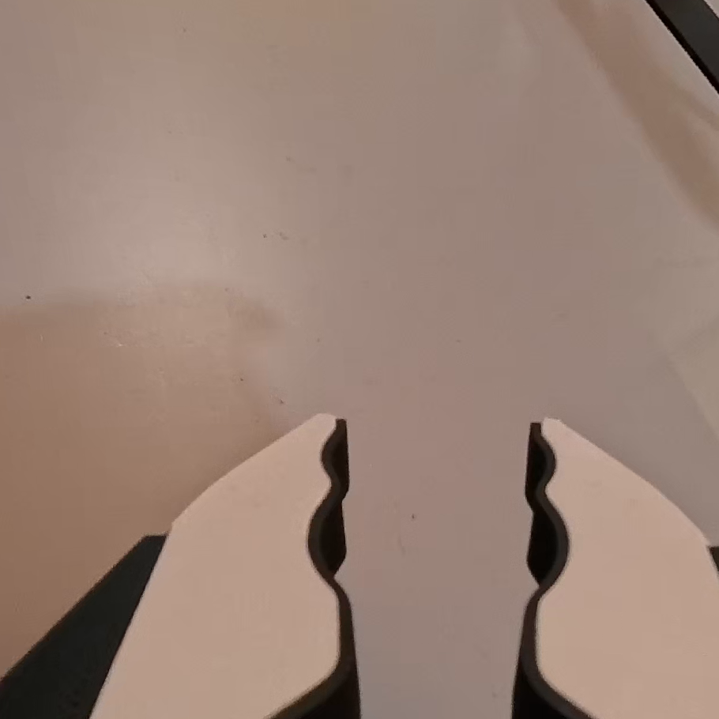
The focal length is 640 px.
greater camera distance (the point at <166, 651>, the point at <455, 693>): point at <455, 693>
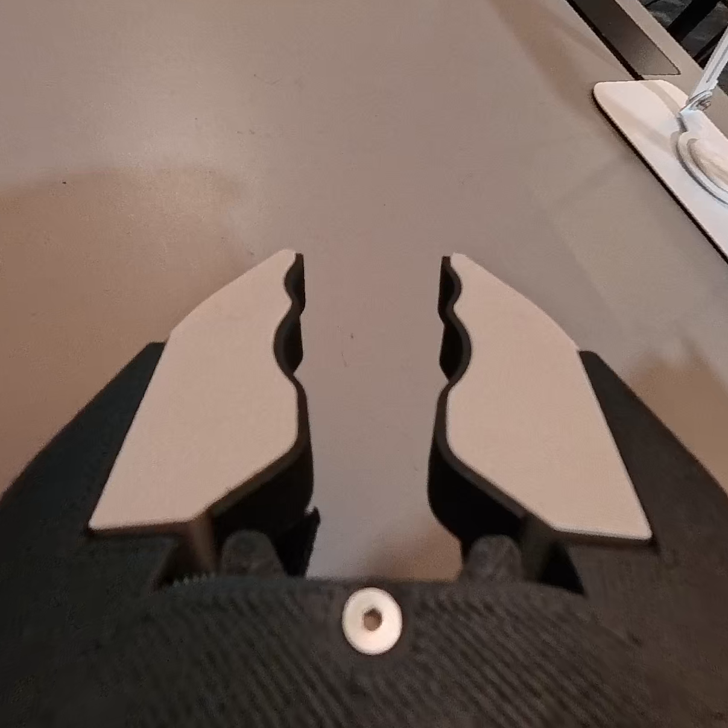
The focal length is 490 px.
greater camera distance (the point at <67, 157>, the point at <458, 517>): point at <67, 157>
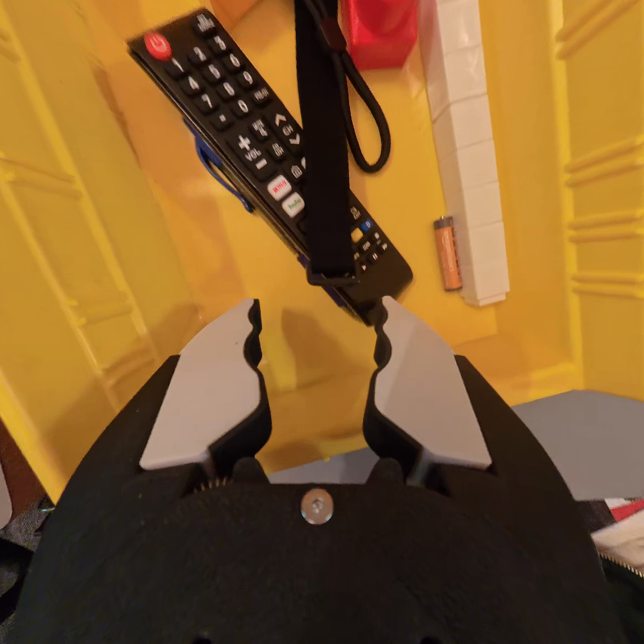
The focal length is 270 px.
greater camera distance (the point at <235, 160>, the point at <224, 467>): point at <235, 160>
